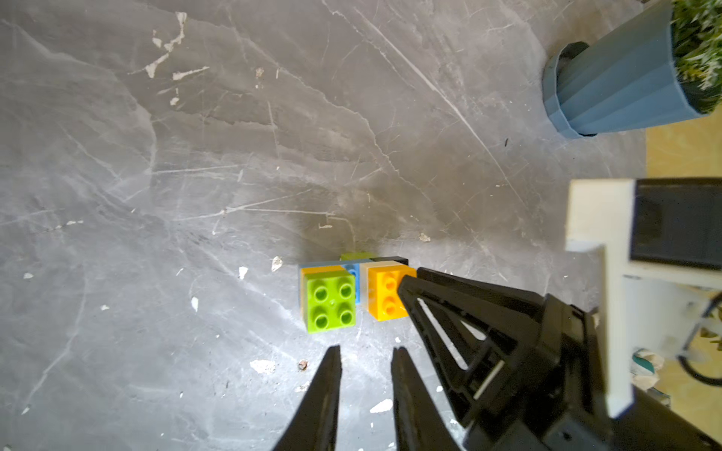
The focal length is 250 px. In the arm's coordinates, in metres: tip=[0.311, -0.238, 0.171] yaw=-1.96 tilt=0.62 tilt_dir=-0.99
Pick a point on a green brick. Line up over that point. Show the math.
Green brick: pixel (327, 288)
Spot straight below the gripper: (327, 313)
Gap right in the image ≈ 0.000 m
Gap up in the image ≈ 0.013 m
Image right, in the arm's axes = (cos(yaw), sin(yaw)) = (cos(-1.96), sin(-1.96)) = (-0.379, -0.925)
Image up, in the arm's axes = (-sin(yaw), cos(yaw)) = (0.925, -0.379)
Move = gap right × image right + gap up × image up = 0.000 × (-0.379, -0.925) + 0.013 × (0.925, -0.379) = (0.012, -0.005) m
Target = tip + move = (0.311, -0.238) + (0.012, -0.005) = (0.323, -0.243) m
Length of the move = √(0.012² + (-0.005)²) = 0.013 m
Lined up already (within 0.02 m)? 0.013 < 0.02, so yes
